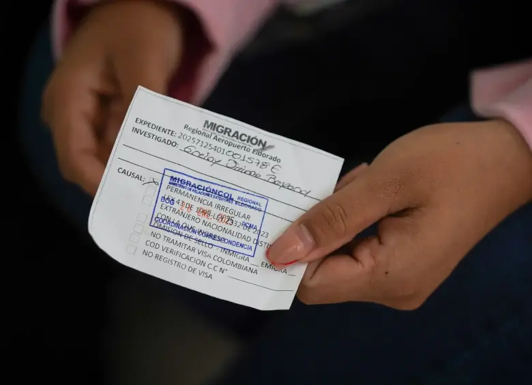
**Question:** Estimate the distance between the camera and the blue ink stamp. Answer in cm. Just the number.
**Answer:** 38.6

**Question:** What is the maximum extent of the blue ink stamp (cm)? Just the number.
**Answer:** 5.4

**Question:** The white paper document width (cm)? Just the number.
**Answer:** 9.4

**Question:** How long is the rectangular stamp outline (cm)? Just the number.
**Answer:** 5.5

